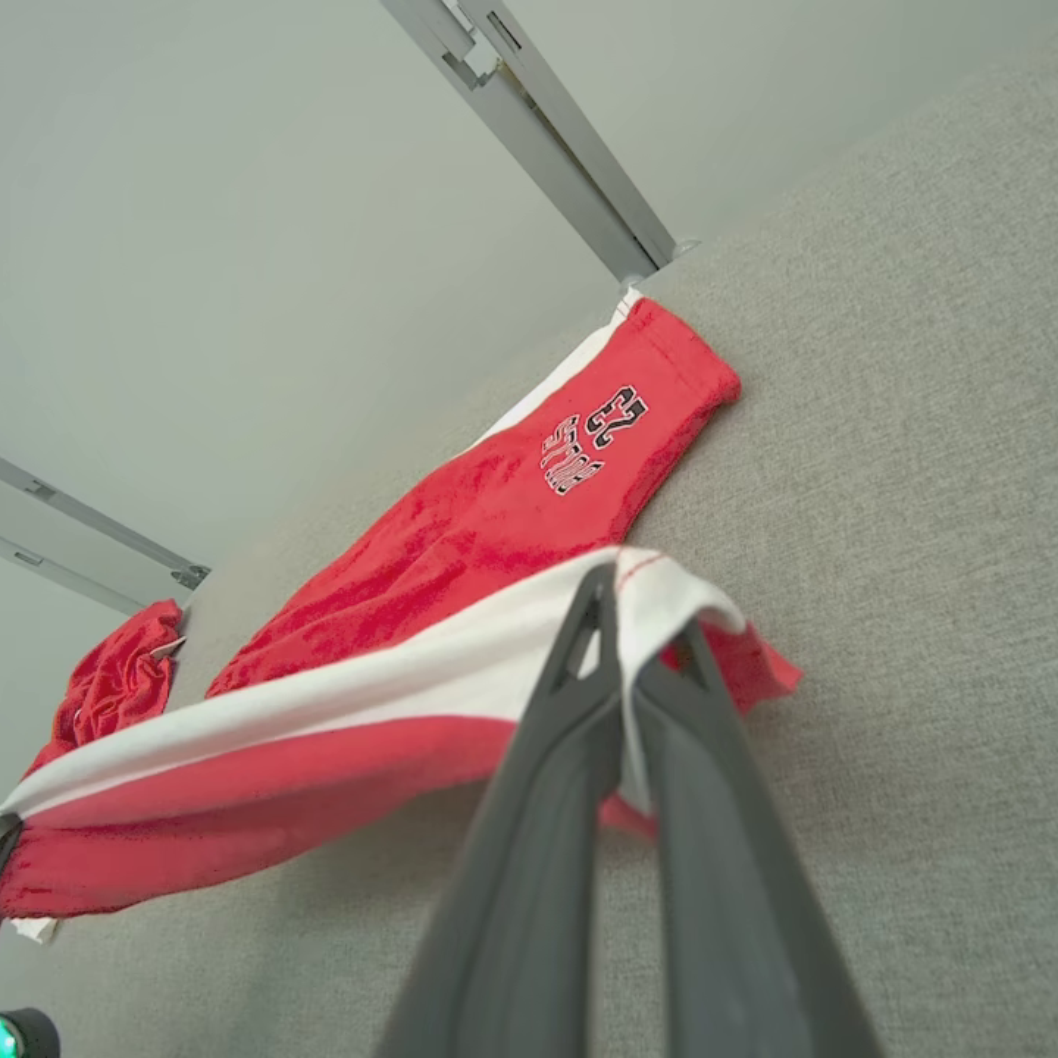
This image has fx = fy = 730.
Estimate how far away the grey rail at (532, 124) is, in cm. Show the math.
Physical size: about 7.9 cm
Edges: (505, 148), (571, 92)
Size in pixels = sqrt((571 - 505)^2 + (148 - 92)^2) = 87 px
Distance = focal length * physical size / size in pixels = 730 * 7.9 / 87 = 66.3 cm
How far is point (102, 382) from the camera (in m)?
0.972
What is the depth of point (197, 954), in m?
0.366
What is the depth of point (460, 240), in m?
0.759
